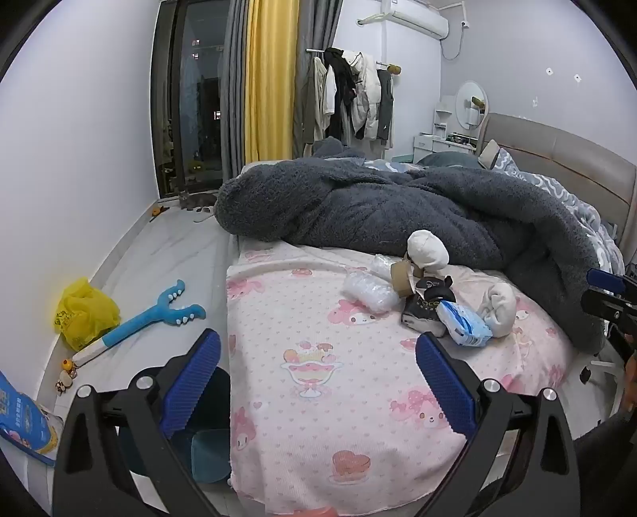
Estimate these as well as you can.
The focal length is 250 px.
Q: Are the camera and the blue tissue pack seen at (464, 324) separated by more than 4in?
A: yes
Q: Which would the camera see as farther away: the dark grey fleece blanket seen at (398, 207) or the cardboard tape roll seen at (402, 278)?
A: the dark grey fleece blanket
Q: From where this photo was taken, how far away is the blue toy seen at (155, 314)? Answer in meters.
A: about 0.799m
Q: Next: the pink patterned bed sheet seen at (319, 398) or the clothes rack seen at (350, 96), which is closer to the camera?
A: the pink patterned bed sheet
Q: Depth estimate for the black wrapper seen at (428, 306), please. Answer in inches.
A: about 10.6in
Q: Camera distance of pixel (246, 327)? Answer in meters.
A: about 0.273m
